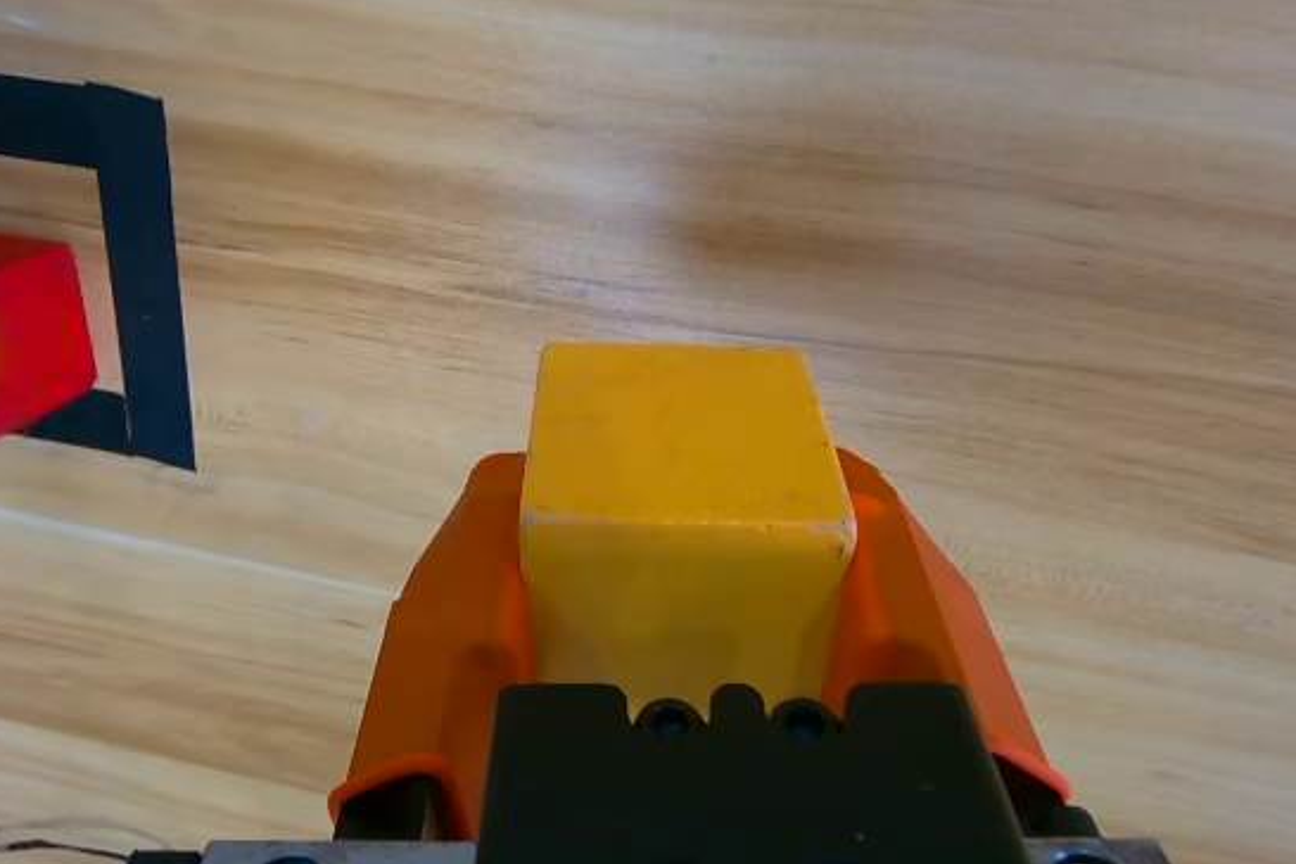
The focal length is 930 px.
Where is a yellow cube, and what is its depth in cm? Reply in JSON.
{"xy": [684, 466], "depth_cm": 12.1}
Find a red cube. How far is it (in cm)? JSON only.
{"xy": [5, 328], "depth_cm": 22.2}
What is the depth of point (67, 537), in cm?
28.5
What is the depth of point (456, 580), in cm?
11.4
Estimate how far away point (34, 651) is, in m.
0.31
